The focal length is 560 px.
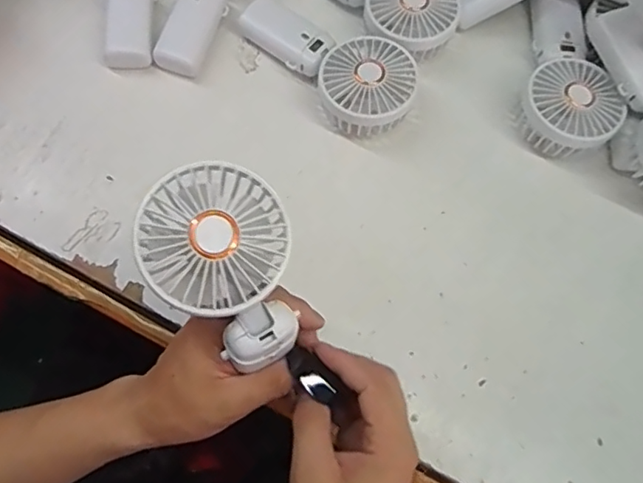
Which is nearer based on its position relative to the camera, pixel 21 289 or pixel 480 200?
pixel 480 200

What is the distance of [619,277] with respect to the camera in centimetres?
50.7

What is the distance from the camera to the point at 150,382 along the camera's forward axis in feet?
1.175

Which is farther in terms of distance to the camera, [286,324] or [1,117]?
[1,117]

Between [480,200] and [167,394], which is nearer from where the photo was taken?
[167,394]

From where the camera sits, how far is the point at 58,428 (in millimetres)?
363

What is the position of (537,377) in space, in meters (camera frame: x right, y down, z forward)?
(0.176, 0.111, 0.470)

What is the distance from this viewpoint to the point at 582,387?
0.469 metres

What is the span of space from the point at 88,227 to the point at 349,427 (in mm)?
279

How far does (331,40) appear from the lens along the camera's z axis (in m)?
0.522

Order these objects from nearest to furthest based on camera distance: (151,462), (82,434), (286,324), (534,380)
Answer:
1. (286,324)
2. (82,434)
3. (534,380)
4. (151,462)

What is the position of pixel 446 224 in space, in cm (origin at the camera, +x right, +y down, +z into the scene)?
(11.1, -1.5, 50.9)

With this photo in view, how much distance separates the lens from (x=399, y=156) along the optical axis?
52.9 centimetres

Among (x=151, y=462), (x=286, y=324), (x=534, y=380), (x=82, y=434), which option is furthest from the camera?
(x=151, y=462)

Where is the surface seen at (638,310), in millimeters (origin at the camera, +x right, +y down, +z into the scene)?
(271, 59, 497)

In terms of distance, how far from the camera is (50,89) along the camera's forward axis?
1.704 feet

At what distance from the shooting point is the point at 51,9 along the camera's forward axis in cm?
54.9

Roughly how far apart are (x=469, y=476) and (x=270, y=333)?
233mm

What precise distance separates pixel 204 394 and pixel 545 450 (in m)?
0.282

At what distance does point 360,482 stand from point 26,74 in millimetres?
469

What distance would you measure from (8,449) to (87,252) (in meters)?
0.170

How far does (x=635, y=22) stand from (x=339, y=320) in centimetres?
36.5

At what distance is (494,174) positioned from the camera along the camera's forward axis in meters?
0.528
